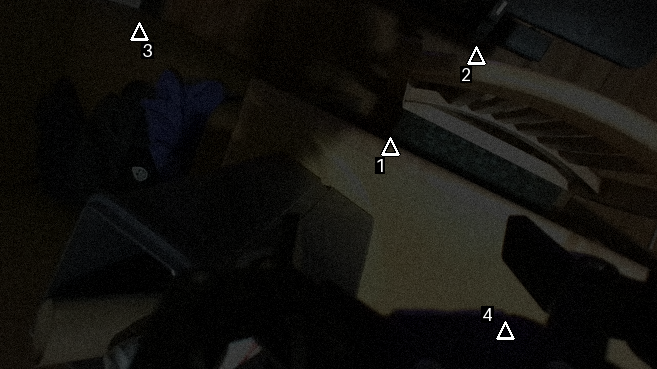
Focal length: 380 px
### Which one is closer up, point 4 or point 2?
point 4

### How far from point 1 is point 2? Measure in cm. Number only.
85.8

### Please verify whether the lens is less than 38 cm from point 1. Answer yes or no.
no

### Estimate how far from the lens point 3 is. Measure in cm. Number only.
97.0

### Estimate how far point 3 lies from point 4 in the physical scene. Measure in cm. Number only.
111.8

